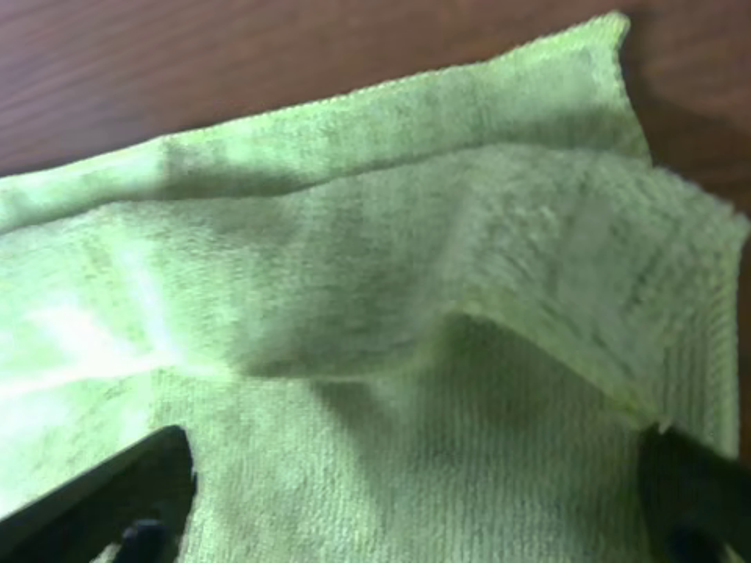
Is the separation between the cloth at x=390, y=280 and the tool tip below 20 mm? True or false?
False
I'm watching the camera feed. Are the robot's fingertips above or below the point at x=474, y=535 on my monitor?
Above
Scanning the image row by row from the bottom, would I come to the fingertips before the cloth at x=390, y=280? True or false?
True
